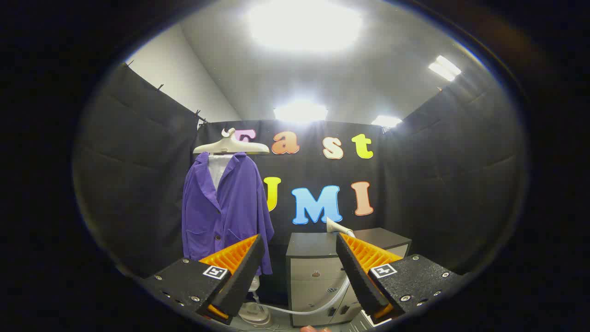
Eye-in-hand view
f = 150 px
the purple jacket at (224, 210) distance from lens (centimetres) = 50
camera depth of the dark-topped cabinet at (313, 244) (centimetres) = 57
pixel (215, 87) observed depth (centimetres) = 192
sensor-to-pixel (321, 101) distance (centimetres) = 286
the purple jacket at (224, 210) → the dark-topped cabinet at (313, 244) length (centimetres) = 39
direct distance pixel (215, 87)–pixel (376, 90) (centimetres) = 299
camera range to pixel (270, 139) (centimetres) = 122
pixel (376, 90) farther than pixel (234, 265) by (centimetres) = 218
